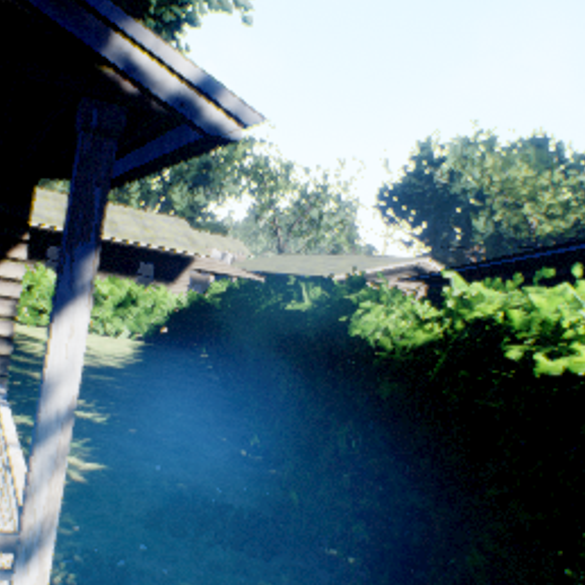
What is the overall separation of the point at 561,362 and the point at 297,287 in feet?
27.3

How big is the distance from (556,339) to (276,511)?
5.81 metres

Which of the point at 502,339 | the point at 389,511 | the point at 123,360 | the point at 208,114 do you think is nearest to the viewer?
the point at 208,114

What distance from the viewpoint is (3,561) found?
5219mm

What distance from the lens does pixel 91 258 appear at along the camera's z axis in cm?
390

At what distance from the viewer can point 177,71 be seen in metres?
3.42

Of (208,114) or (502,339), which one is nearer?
(208,114)

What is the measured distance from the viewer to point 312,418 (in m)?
8.42

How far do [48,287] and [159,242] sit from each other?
12131mm

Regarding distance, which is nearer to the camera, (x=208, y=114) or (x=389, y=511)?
(x=208, y=114)

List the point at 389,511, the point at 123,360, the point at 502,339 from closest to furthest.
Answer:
1. the point at 502,339
2. the point at 389,511
3. the point at 123,360

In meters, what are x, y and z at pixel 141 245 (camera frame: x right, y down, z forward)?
(-8.34, -2.51, 39.13)

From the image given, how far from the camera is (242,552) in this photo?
756cm

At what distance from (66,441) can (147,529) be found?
422 cm

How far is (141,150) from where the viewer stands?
197 inches

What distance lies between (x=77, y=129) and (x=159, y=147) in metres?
0.67

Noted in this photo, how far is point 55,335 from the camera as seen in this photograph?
151 inches

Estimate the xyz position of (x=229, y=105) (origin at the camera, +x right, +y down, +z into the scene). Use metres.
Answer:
(-0.32, -0.89, 3.54)

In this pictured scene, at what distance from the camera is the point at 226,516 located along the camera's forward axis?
8398 mm

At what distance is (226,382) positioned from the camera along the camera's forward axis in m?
18.8

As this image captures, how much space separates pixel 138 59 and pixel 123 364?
1888 cm

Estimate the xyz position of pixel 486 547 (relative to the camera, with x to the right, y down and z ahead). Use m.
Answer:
(0.96, 1.28, 3.58)
